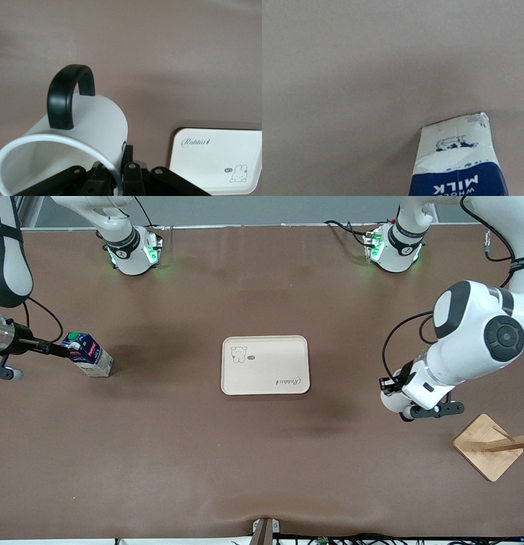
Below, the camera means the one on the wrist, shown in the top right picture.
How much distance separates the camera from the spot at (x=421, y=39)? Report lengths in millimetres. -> around 376 millimetres
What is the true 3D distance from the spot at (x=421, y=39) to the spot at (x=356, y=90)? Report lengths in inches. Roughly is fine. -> around 4 inches
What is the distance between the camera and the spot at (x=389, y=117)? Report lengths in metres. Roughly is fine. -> around 0.40 metres
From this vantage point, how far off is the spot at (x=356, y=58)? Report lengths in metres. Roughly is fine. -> around 0.39 metres
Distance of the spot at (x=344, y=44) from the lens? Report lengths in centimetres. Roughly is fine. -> around 39 centimetres
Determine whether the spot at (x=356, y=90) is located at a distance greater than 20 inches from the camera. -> nope
